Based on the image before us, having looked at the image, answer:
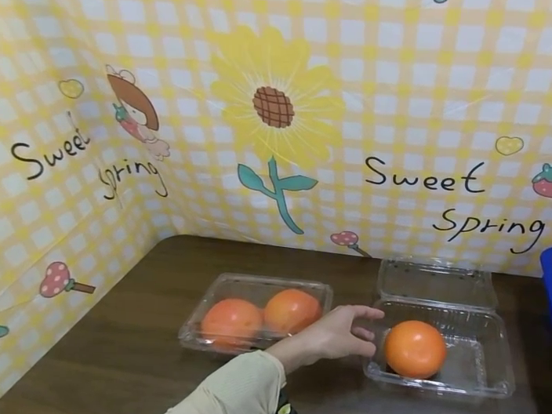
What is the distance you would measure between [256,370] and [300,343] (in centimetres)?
5.8

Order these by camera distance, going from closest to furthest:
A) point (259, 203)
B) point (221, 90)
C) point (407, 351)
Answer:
point (407, 351)
point (221, 90)
point (259, 203)

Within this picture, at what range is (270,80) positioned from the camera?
47.9cm

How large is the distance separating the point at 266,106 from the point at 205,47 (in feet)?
0.34

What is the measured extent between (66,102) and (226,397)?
50.7 cm

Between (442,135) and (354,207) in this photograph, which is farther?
(354,207)

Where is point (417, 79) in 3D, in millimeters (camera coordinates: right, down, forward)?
(152, -154, 401)

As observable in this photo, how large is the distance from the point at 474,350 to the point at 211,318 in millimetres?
355

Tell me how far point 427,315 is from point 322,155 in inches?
11.24

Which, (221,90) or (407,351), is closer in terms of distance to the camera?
(407,351)

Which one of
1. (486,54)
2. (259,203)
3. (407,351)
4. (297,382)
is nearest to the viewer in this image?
(486,54)

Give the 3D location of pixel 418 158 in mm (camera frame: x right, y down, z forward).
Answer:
(180, -69, 466)

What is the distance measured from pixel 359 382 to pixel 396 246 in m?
0.25

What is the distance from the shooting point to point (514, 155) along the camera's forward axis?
16.52 inches

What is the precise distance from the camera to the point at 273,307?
1.694ft

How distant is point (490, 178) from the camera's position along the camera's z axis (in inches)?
17.83

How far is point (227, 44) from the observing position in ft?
1.57

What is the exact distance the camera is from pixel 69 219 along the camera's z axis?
58.2 cm

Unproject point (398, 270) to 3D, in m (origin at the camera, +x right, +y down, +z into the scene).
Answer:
(0.205, 0.118, 0.614)

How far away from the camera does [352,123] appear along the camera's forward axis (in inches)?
18.38

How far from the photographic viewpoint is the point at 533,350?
1.516ft

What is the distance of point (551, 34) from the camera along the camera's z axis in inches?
13.07
